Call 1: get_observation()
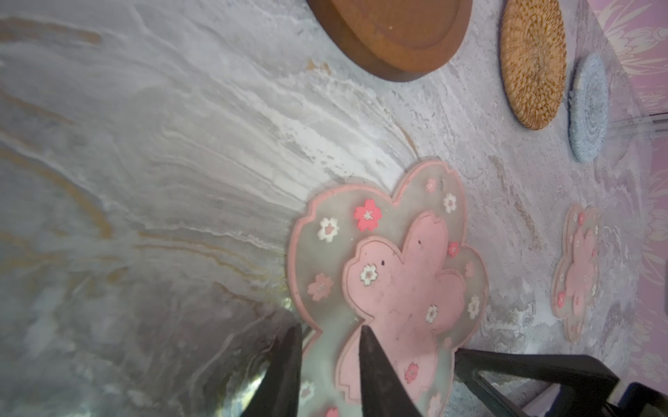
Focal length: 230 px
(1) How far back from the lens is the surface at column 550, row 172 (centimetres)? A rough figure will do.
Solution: About 22cm.
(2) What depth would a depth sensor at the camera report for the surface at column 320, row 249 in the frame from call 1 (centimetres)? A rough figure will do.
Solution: Depth: 10cm.
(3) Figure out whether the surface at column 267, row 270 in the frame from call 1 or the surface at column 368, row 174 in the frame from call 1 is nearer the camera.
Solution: The surface at column 267, row 270 in the frame from call 1.
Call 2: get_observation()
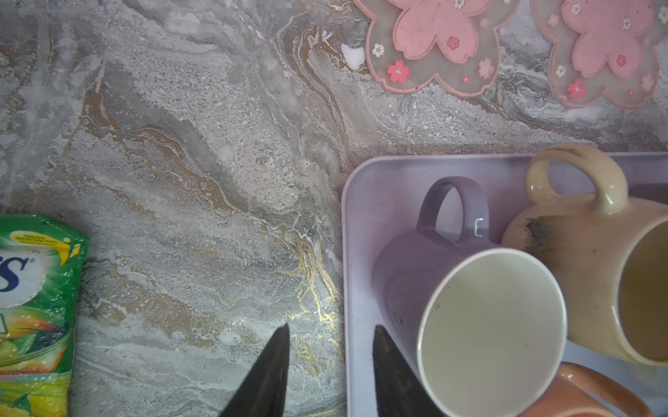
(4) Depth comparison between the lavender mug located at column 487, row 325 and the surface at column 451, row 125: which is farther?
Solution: The more distant is the surface at column 451, row 125.
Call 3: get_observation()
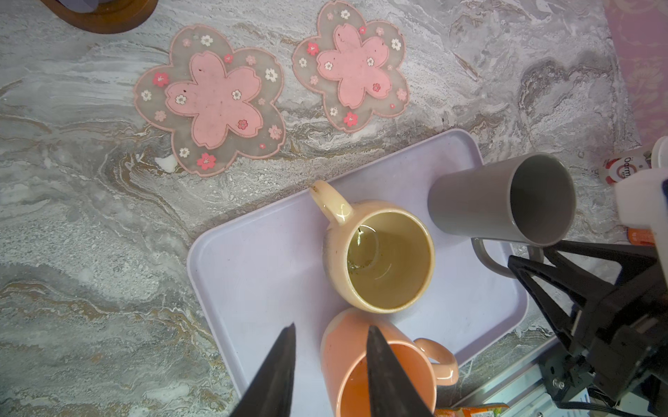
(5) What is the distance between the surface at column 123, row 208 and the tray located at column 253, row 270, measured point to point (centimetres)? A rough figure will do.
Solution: About 14cm, straight-line.
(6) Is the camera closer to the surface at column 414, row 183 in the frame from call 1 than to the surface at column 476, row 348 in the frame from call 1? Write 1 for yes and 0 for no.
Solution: 1
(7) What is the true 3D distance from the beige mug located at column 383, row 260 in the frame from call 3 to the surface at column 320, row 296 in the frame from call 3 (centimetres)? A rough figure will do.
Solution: 8cm
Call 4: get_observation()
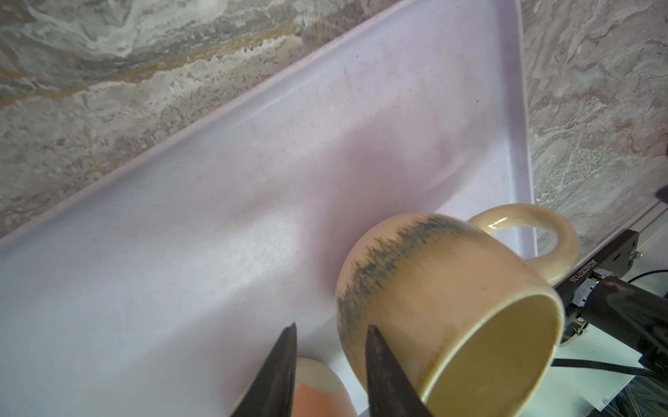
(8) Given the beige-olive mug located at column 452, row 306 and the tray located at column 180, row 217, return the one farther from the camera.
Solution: The tray lies farther out.
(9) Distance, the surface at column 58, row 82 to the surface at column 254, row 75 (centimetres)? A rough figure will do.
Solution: Approximately 7cm.
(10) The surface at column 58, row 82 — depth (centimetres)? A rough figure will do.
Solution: It's roughly 9cm from the lens.
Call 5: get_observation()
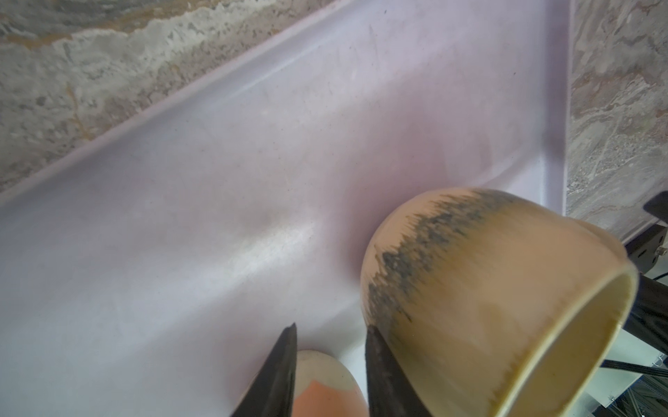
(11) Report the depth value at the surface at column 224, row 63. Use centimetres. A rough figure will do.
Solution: 10cm.
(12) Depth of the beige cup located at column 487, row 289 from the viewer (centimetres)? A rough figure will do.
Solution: It's 7cm away.
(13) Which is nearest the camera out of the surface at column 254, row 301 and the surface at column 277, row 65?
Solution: The surface at column 277, row 65.
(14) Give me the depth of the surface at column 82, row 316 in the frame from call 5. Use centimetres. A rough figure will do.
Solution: Its depth is about 11cm.
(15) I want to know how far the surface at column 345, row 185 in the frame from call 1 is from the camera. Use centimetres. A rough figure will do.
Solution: It's roughly 11cm from the lens.
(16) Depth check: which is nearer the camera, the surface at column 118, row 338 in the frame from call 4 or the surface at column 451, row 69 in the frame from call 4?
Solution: the surface at column 118, row 338 in the frame from call 4
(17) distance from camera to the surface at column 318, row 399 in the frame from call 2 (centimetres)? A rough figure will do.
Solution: 20cm from the camera.
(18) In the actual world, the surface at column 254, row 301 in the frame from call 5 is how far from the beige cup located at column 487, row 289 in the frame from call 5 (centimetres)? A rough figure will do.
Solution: Close to 12cm.
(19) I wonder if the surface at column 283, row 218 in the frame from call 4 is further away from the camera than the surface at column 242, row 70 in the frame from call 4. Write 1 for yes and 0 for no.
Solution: 1
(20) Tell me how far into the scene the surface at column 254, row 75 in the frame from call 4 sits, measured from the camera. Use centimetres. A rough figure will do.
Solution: That's 11cm.
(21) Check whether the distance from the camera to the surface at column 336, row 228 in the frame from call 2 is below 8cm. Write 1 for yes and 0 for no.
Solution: 0
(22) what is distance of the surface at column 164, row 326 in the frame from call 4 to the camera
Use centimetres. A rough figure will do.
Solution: It's about 13cm away.
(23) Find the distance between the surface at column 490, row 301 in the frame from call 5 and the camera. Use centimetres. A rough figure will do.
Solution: I'd estimate 7cm.
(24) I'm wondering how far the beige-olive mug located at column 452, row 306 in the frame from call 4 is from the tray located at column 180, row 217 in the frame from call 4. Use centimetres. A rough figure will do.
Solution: Close to 13cm.
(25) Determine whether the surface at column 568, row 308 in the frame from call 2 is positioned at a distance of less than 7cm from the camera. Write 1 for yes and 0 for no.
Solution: 0
